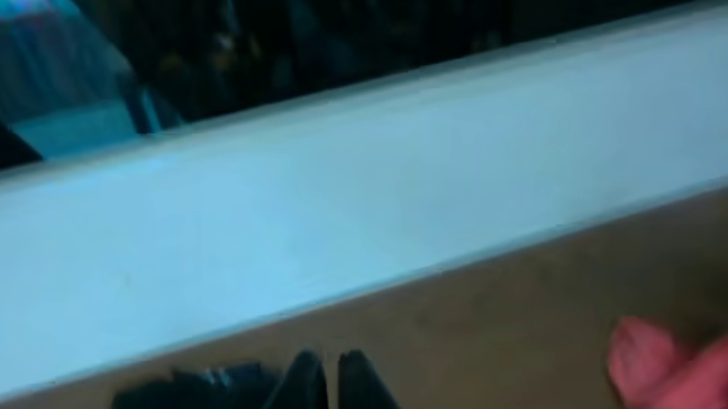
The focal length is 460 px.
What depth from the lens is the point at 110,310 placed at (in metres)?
0.746

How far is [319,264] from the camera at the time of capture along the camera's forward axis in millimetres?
829

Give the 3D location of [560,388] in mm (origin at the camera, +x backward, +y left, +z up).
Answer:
(-684, -284, -267)

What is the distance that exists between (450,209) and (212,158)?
42.8 centimetres

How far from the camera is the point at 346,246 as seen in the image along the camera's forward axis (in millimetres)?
826

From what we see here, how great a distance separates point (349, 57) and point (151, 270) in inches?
18.36

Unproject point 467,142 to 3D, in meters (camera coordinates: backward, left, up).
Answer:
(-0.795, -0.172, 0.104)

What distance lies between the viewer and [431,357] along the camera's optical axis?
0.755 m

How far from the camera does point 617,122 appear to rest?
2.861ft

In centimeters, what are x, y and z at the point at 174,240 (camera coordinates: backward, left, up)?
(-71.8, 30.4, -5.8)

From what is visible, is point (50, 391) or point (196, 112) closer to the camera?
point (196, 112)

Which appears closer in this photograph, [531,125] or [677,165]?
[531,125]

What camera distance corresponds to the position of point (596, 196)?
3.128 feet

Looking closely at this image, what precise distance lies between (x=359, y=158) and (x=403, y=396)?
1.226 feet

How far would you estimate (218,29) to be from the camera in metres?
0.630

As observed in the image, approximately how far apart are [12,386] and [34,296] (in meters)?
0.214

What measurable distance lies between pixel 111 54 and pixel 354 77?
34.7cm

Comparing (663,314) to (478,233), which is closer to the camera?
(663,314)

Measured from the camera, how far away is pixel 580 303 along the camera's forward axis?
815 millimetres

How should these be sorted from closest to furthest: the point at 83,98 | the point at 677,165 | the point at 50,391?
the point at 83,98
the point at 50,391
the point at 677,165

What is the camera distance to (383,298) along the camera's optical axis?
0.878 meters

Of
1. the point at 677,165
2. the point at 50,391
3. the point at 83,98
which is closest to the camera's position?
the point at 83,98

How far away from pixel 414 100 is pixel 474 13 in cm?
16.5
